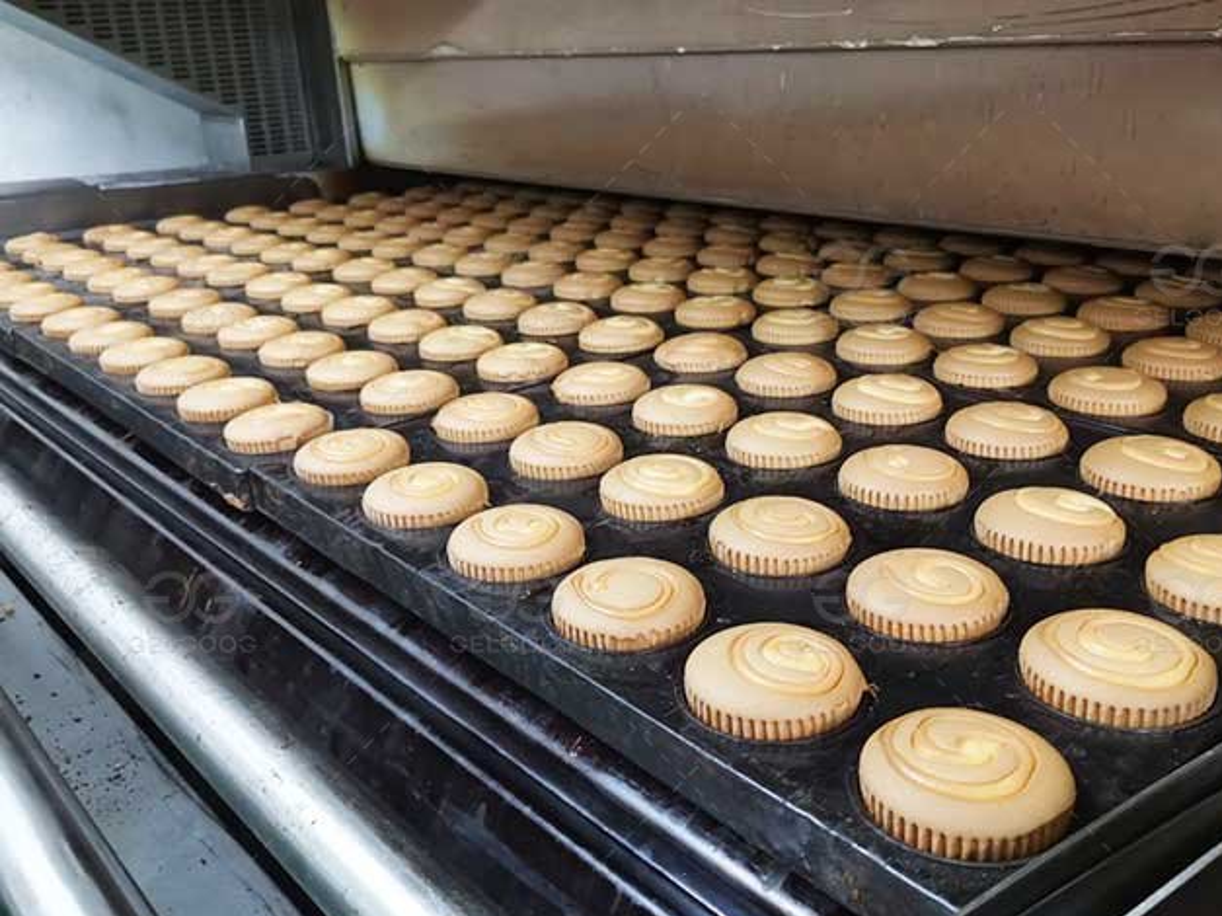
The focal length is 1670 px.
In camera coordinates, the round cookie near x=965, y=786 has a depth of 49cm.
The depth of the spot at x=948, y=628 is 58cm.
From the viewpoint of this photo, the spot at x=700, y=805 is 52cm away.
